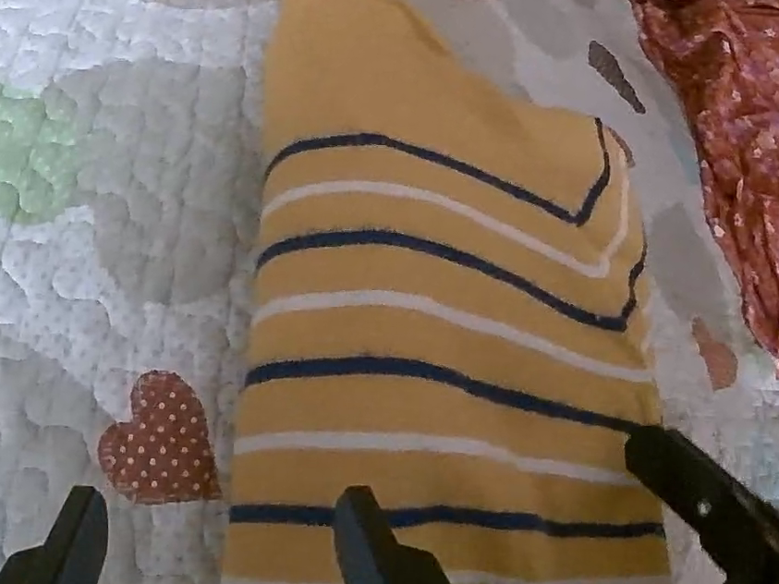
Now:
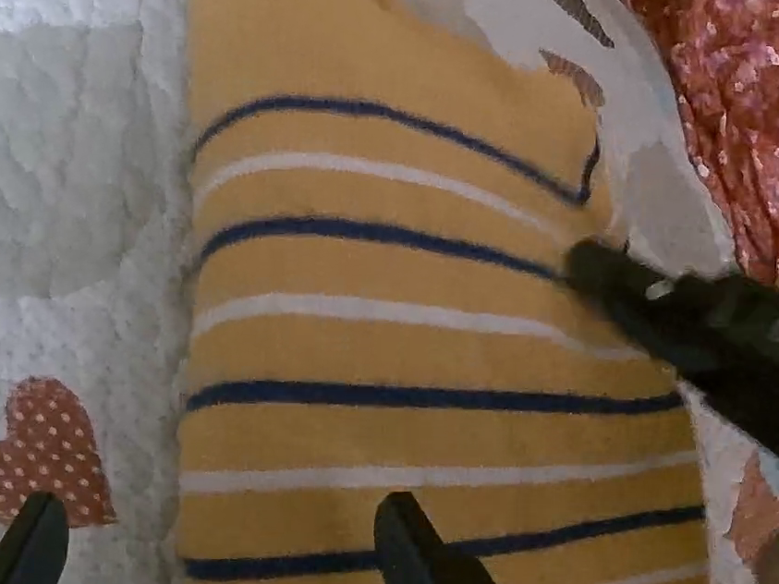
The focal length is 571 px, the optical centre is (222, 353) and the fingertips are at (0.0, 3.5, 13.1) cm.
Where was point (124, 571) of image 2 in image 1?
[223, 541]
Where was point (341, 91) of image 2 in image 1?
[398, 135]
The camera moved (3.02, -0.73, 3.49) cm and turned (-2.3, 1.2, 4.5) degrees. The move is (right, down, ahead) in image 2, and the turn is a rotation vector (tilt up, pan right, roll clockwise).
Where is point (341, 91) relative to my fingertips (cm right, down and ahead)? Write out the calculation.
Same point in image 1: (398, 135)
Lens distortion: too large to triangulate
Estimated depth: about 16.7 cm
Right of the camera: about 3.8 cm
Down from the camera: about -8.5 cm
From the fingertips = (right, down, depth) - fingertips = (3.8, -8.5, 16.7) - (0.0, 3.5, 13.1) = (3.8, -12.0, 3.6) cm
Between the fingers? no
